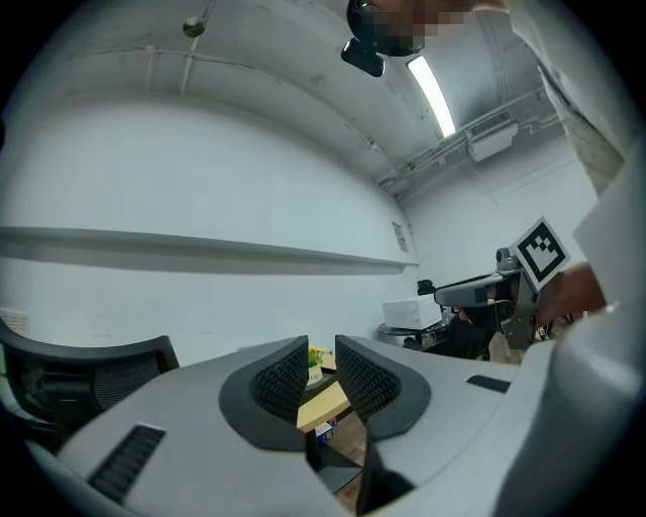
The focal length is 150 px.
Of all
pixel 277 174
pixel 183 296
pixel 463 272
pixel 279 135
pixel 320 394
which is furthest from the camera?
pixel 463 272

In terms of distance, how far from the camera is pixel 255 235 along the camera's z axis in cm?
88.3

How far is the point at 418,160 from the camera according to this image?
2.130 meters

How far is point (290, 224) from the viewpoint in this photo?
3.521ft

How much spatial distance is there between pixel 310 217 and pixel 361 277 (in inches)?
34.91

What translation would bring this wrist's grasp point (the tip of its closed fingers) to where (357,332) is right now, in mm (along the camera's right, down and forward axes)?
(331, 658, 1277)

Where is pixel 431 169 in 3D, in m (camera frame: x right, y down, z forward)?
(2.236, -1.882, 2.475)

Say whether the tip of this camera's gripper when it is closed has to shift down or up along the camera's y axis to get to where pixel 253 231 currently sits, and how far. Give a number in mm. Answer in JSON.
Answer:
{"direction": "up", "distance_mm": 228}

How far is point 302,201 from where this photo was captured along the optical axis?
1225mm

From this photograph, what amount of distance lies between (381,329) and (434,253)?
215.0 centimetres

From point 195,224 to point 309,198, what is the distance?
2.997ft

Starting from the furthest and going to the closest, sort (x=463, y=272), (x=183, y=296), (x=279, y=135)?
(x=463, y=272)
(x=279, y=135)
(x=183, y=296)

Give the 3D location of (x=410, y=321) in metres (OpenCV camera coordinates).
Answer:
(0.731, 0.517, 1.126)

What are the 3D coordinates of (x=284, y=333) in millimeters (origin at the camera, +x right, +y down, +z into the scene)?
(-266, 504, 965)

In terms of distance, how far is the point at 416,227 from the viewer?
2875 mm

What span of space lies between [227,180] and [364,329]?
175.8cm

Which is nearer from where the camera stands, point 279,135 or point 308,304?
point 308,304

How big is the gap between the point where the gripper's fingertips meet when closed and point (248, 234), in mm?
896

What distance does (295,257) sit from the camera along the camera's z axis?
47.45 inches

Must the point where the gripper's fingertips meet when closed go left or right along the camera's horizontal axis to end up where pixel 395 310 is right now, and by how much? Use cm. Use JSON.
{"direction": "right", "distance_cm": 66.0}

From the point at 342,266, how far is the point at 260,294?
0.852 metres

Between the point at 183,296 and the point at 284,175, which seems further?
the point at 284,175

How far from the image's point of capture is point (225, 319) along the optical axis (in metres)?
0.772

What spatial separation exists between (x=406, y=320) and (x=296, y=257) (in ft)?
3.530

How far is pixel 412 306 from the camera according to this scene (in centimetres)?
111.9

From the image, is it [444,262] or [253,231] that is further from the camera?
[444,262]

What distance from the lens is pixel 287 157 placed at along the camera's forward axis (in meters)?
1.289
